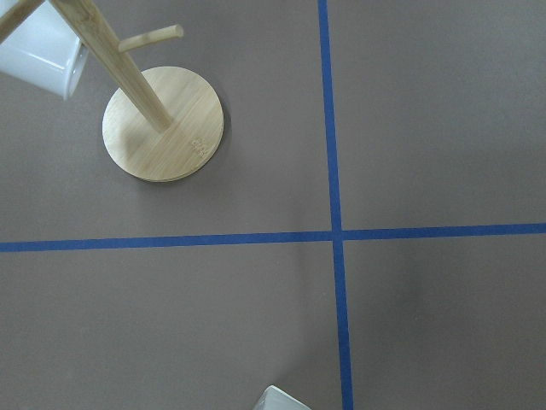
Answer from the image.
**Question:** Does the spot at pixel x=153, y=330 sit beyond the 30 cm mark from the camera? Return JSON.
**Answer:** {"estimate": true}

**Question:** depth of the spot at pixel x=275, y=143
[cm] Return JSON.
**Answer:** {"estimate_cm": 42}

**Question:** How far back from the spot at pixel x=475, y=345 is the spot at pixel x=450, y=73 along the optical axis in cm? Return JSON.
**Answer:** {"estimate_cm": 6}

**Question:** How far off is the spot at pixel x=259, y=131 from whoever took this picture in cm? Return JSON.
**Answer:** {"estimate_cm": 42}

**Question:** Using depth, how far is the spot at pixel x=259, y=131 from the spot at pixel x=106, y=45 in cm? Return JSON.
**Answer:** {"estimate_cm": 18}

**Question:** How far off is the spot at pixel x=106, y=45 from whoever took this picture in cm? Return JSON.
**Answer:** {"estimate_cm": 27}

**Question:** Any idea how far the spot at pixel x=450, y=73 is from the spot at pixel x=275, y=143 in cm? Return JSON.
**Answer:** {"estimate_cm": 20}

